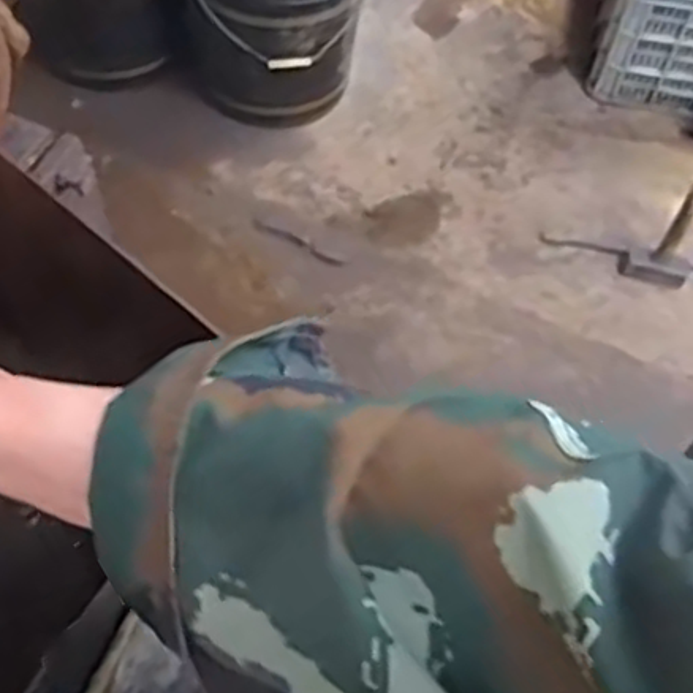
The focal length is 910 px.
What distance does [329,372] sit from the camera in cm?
41.7

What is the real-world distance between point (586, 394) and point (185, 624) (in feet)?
4.57

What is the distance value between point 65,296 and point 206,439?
29.4 centimetres

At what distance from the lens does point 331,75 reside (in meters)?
1.82

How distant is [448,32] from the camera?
7.021ft

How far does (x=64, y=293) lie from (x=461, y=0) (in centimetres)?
187.7

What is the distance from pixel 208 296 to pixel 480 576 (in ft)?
4.57

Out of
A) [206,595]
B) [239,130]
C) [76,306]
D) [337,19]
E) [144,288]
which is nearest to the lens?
[206,595]

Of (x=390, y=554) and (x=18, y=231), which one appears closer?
(x=390, y=554)

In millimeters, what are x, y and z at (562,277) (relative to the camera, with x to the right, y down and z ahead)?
(381, -129, 1730)

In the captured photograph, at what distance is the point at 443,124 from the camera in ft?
6.26

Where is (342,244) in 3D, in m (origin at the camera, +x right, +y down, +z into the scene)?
(-0.010, -0.189, 1.689)

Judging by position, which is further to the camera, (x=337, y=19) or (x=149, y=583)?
(x=337, y=19)

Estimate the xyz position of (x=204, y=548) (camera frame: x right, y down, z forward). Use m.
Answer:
(-0.047, 0.066, 0.304)

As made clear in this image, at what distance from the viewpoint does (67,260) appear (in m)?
0.53

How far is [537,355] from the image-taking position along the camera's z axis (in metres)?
1.64

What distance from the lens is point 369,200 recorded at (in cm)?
179.0

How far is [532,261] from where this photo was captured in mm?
1758

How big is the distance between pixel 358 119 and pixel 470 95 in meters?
0.24

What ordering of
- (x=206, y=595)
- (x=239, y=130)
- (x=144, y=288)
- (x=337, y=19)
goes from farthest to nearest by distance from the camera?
1. (x=239, y=130)
2. (x=337, y=19)
3. (x=144, y=288)
4. (x=206, y=595)

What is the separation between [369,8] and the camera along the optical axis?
6.795ft

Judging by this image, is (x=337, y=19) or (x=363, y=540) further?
(x=337, y=19)

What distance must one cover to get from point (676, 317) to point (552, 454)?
4.789ft
